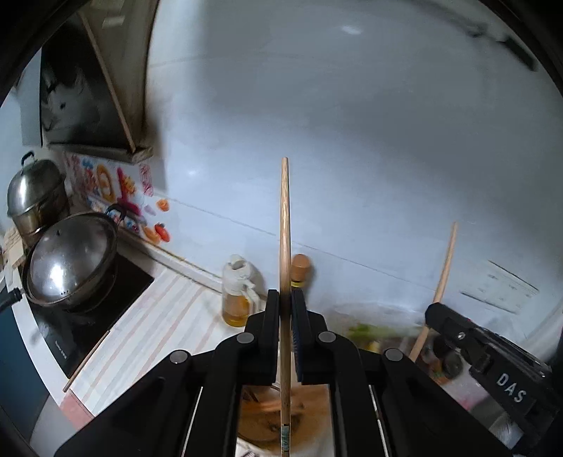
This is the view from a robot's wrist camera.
### The point at column 261, row 139 is it farther from camera than the oil bottle at column 238, row 295?
[a] Yes
[b] No
[b] No

### The point at column 228, row 97 is it farther from camera than the point at column 252, row 251?
[a] No
[b] Yes
[a] No

### Find the distance between the point at column 415, row 223 and the camera.
[a] 0.287 metres
[b] 0.091 metres
[c] 0.161 metres
[d] 0.051 metres
[a] 0.287 metres

### For the log: distance between the point at column 248, row 119 and the oil bottle at column 238, row 295?
[a] 0.312 metres
[b] 0.150 metres
[c] 0.648 metres
[a] 0.312 metres

### Work out how far the point at column 248, row 119 is from the camera's viewpoint.
[a] 0.281 metres
[b] 0.587 metres
[a] 0.281 metres

### What is the distance between the camera and the point at column 247, row 88?
[a] 0.253 metres
[b] 0.486 metres
[a] 0.253 metres

